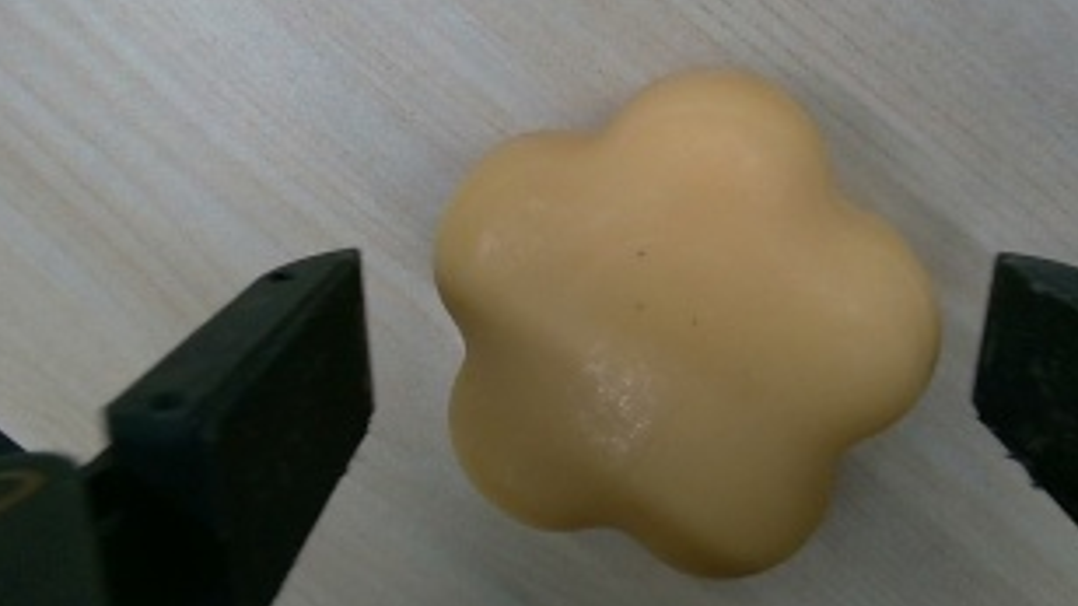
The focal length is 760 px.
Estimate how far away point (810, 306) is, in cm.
9.5
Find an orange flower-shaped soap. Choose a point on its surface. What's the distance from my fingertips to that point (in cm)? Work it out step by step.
Where the fingertips would meet: at (667, 299), depth ≈ 11.2 cm
Orange flower-shaped soap: at (719, 243), depth ≈ 9.4 cm
Forward = object depth − fingertip depth = 9.4 − 11.2 = -1.8 cm
Right of the fingertips ≈ 0.5 cm
Down from the fingertips ≈ -0.8 cm
Straight-line distance = √(forward² + right² + down²) = √((-1.8)² + 0.5² + (-0.8)²) = 2.0 cm
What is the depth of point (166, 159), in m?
0.133
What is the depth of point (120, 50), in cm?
12.9
